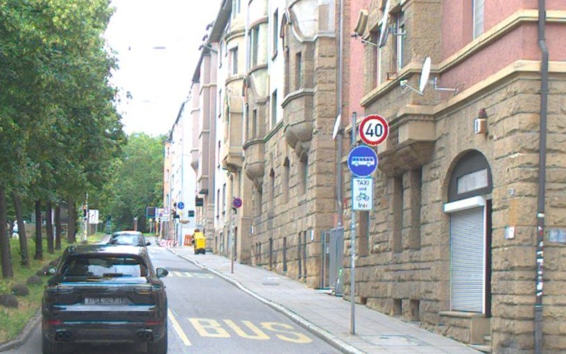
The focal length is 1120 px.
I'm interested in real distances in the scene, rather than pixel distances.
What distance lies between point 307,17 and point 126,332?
24383 millimetres

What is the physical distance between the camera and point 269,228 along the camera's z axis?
49.0 metres

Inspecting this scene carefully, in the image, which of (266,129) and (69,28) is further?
(266,129)

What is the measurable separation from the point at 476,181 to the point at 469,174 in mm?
455

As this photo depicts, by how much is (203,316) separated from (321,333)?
3773 mm

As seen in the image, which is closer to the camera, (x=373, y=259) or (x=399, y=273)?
(x=399, y=273)

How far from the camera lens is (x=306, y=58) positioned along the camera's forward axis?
3884cm

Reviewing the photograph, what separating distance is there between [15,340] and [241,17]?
44.9 meters

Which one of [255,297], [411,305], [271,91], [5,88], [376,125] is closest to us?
[5,88]

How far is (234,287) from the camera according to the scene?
3807 cm

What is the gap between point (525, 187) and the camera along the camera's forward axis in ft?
62.5

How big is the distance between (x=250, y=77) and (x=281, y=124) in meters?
6.90

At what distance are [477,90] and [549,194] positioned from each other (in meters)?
2.91

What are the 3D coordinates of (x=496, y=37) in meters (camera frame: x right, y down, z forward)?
(3.76, -2.33, 20.67)

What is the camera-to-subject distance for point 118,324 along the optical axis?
16.2 m

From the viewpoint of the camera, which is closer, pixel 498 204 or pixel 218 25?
pixel 498 204

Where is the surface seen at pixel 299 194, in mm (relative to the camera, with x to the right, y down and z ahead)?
(591, 604, 41324)

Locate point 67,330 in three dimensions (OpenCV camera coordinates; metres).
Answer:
(-3.14, 2.14, 16.10)

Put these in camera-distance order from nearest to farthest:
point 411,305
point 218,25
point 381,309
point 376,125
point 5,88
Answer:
point 5,88 → point 376,125 → point 411,305 → point 381,309 → point 218,25

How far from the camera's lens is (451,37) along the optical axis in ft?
76.9

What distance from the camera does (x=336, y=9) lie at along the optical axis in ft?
126

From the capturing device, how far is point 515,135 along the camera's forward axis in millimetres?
19458

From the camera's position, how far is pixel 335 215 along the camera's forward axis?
37.6 metres
